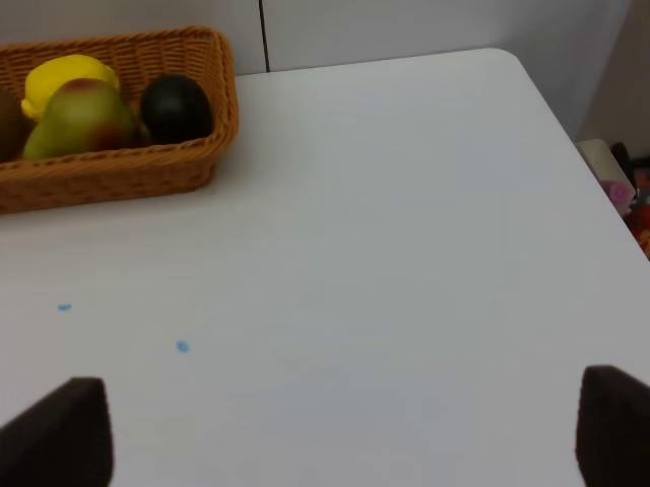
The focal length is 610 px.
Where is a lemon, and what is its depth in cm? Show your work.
Pixel: (67, 76)
Endpoints: (24, 97), (108, 67)
Span in pixels = sqrt((108 - 24)^2 + (97 - 67)^2) = 89 px
Real span ≈ 7.9 cm
Distance from the camera = focal length * real span / span in pixels = 610 * 7.9 / 89 = 54.1 cm
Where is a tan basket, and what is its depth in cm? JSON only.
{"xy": [132, 171], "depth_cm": 51.0}
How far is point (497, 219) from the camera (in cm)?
52.8
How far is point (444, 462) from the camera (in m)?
0.39
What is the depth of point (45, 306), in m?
0.48
